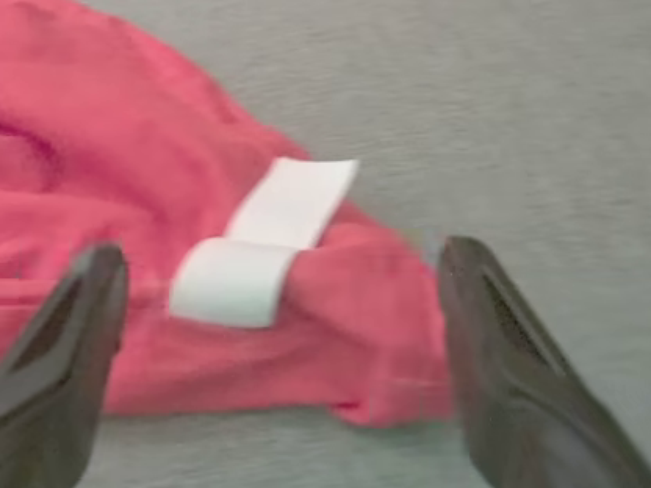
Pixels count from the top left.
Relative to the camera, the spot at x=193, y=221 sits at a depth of 0.213 m.
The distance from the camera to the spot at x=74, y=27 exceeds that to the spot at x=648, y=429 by 0.103 m.
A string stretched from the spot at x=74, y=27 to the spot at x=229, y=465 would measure 0.186 m.
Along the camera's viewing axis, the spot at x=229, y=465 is 0.185 m out.
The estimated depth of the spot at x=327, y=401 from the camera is 0.187 m.
